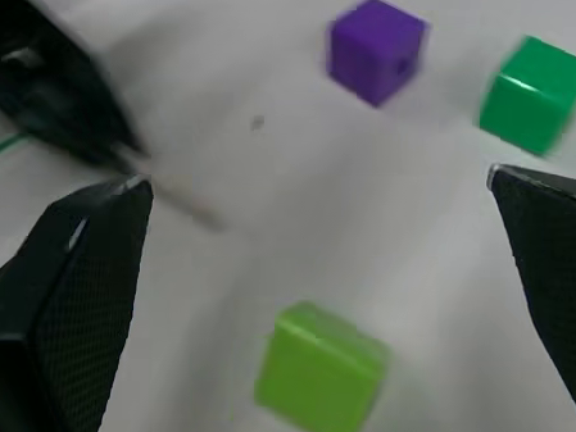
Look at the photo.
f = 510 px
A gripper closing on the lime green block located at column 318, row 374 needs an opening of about 3.0 cm.
